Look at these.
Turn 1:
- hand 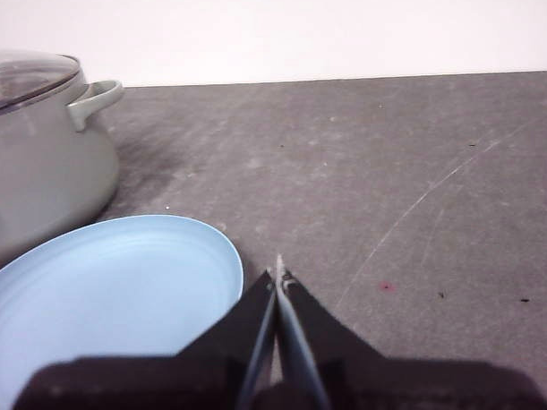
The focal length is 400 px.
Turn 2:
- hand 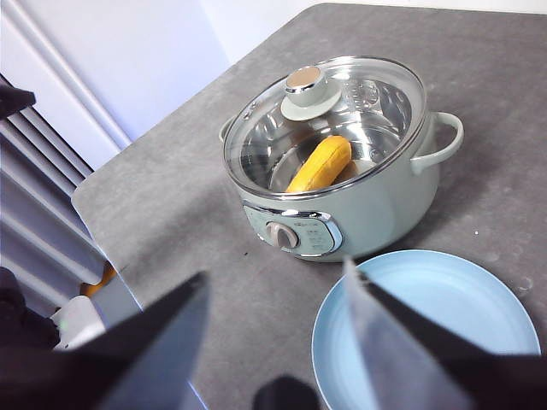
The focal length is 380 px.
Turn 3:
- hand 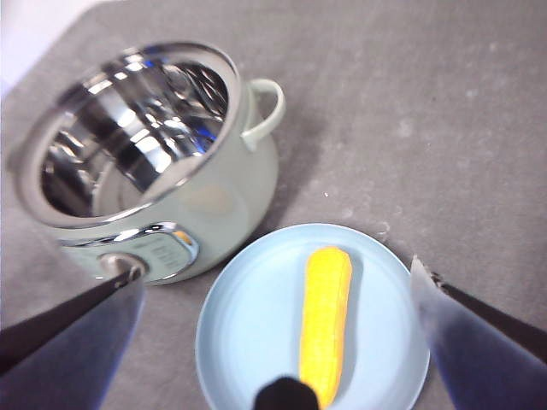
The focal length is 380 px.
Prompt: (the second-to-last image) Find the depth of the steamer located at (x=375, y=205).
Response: I'd say 0.387 m.

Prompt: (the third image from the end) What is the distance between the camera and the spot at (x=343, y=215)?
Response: 0.371 m.

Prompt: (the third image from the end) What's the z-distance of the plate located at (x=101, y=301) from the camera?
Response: Roughly 0.303 m.

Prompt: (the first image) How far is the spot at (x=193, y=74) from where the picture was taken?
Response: I'd estimate 0.794 m.

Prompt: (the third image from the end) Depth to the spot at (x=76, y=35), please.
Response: The camera is 0.805 m from the spot at (x=76, y=35).

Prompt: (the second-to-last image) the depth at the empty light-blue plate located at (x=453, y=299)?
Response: Approximately 0.388 m.

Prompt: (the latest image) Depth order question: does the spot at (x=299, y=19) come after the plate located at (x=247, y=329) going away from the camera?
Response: Yes.

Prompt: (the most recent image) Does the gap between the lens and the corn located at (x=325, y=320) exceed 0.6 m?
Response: No.

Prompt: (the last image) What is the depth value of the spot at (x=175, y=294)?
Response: The camera is 0.406 m from the spot at (x=175, y=294).

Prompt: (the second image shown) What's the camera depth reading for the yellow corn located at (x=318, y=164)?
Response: Depth: 0.475 m.

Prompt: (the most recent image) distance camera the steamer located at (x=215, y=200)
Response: It's 0.333 m away.

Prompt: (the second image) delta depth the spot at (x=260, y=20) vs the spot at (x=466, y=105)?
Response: Close to 0.694 m.

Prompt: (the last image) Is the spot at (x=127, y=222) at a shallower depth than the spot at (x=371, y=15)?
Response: Yes.

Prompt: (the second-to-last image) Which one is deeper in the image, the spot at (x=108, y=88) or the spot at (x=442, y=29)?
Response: the spot at (x=108, y=88)

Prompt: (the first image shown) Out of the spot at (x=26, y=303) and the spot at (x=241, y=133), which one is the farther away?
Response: the spot at (x=241, y=133)

